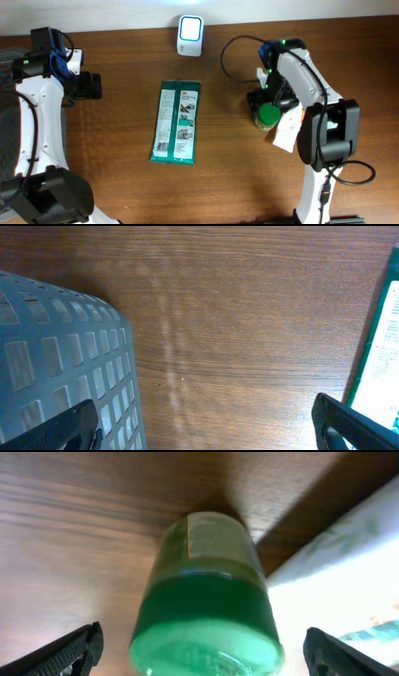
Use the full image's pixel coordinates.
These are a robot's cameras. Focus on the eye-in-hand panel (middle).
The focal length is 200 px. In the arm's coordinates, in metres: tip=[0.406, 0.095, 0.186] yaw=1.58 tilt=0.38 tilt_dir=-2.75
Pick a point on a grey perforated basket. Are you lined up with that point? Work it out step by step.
Grey perforated basket: pixel (62, 350)
Spot straight below the gripper: (219, 348)
Error right in the picture ~ -0.107 m
Error up in the picture ~ 0.017 m
Picture right, in the arm's axes = (cos(yaw), sin(yaw)) = (cos(1.58), sin(1.58)) = (-0.009, 1.000)
Picture up, in the arm's axes = (-sin(yaw), cos(yaw)) = (-1.000, -0.009)
Move = error right * picture right + error up * picture up = -0.107 * (-0.009, 1.000) + 0.017 * (-1.000, -0.009) = (-0.016, -0.107) m
Goal = tip + move = (0.406, 0.095) + (-0.016, -0.107) = (0.390, -0.012) m
Length of the move = sqrt((-0.016)**2 + (-0.107)**2) = 0.108 m
Lined up (within 0.02 m)? 0.108 >= 0.02, so no
